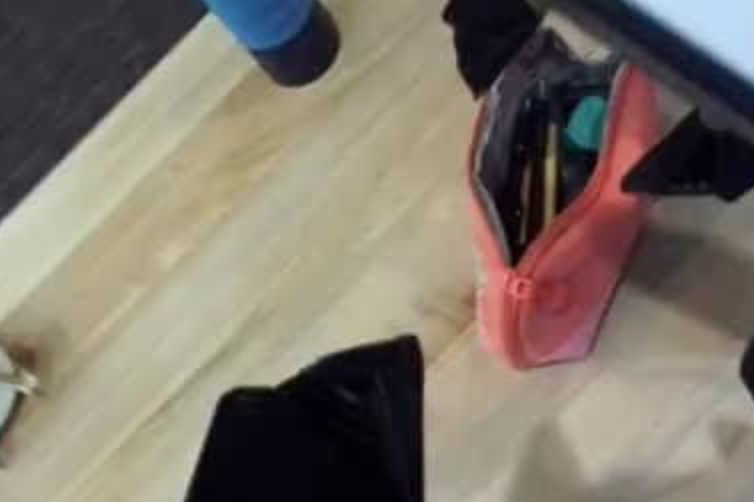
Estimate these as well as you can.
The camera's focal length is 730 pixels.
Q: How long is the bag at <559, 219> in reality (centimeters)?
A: Maybe 22.4cm.
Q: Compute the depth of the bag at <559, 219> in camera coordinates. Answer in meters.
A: Around 0.446m.
